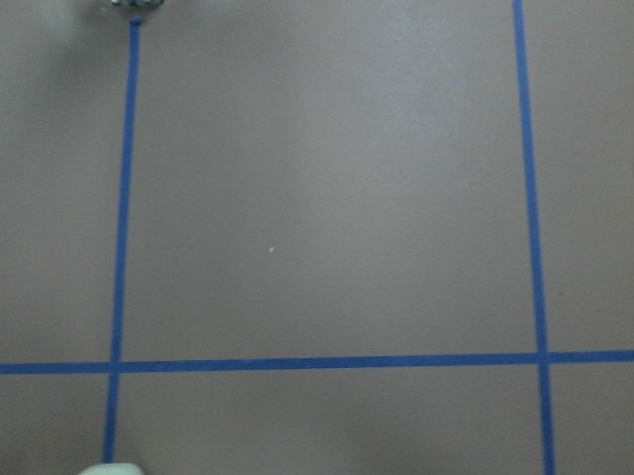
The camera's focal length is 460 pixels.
> Using depth, how far is the surface at (468, 368) from the surface at (510, 147)? Roughly is fine.
214 mm.
> Which has the larger depth value, the surface at (436, 32) or the surface at (158, 422)?
The surface at (436, 32).
> How far away does the surface at (168, 257) sit from the point where this was shot? Roughly is fine.
422 mm.
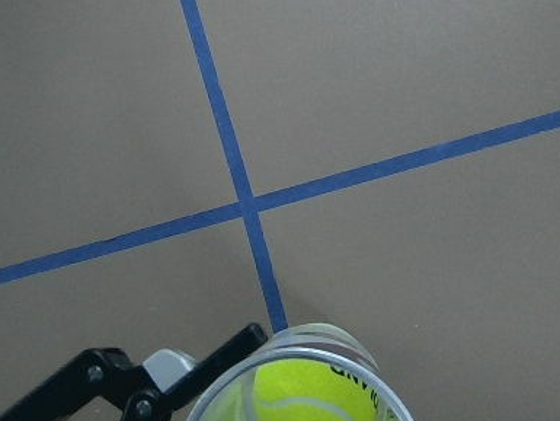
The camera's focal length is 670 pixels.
> Using depth, how far is the surface at (82, 13) from the surface at (426, 297)? Roughly is fine.
296 mm.
> How far away does the surface at (82, 13) sit from the point where this was shot? Roughly is fine.
452 mm.
